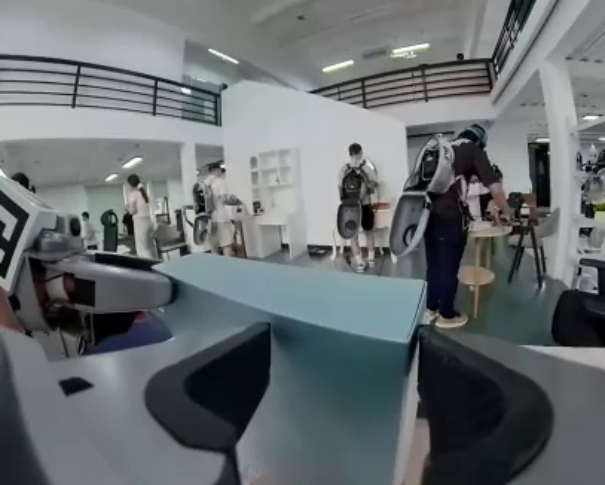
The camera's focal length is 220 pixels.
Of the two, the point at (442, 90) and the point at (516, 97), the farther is the point at (442, 90).
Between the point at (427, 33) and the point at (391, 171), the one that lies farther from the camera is the point at (427, 33).
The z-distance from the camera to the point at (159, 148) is 4.43m.
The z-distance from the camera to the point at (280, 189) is 4.05m.
